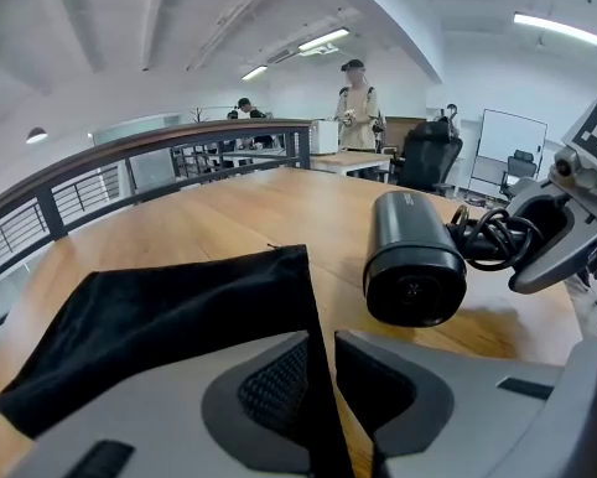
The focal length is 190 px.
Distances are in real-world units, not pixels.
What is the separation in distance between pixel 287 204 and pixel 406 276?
34.9cm

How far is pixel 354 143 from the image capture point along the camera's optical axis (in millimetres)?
1729

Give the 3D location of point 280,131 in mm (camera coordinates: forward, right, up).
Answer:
(949, -106, 585)

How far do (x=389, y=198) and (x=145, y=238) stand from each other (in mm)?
432

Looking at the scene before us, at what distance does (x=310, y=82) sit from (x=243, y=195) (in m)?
5.705

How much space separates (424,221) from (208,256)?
268mm

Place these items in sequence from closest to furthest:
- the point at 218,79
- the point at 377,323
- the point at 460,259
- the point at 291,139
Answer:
the point at 460,259
the point at 377,323
the point at 291,139
the point at 218,79

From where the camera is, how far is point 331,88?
401.6cm

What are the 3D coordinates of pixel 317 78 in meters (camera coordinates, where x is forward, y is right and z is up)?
(4.129, 0.415, 4.319)

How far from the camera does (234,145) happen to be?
329.3cm

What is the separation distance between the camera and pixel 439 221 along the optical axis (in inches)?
5.02

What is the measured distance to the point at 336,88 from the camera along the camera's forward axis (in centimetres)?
393.5

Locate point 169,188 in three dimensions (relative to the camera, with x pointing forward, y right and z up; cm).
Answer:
(70.5, -54.6, 20.9)

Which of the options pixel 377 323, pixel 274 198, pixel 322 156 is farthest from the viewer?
pixel 322 156

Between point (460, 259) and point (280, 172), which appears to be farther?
point (280, 172)

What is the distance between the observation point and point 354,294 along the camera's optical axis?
0.605ft

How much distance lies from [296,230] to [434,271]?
9.29 inches

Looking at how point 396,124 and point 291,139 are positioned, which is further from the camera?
point 396,124

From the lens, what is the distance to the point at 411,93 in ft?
9.609

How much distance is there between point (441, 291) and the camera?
9.5cm

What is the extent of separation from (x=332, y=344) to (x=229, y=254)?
18.9cm

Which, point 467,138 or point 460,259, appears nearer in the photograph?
point 460,259

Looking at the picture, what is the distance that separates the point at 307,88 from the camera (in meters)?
4.472
